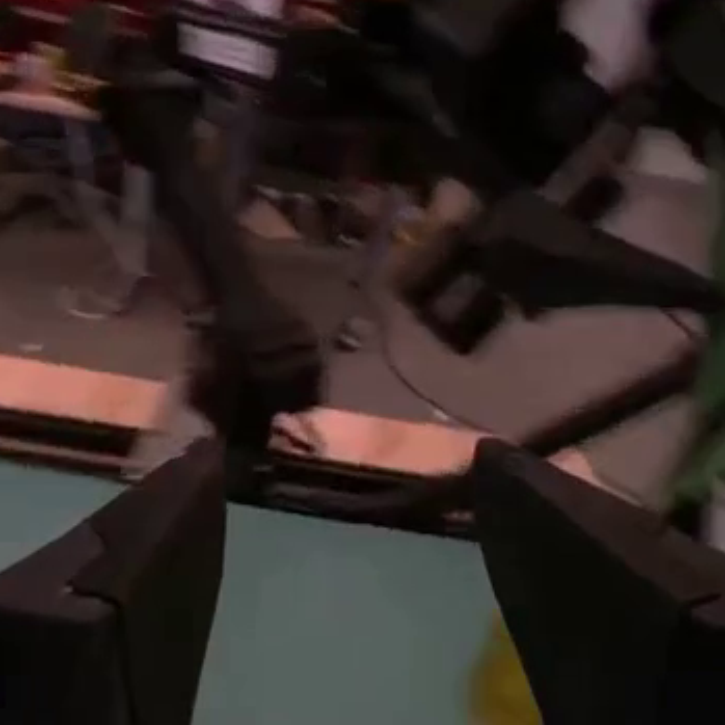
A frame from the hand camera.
To center on the yellow vase, the arm must translate right.
To face the yellow vase head-on, the arm should shift in its camera frame down.
Measured along the approach axis, the fingertips are short of the yellow vase by 8.3 inches.
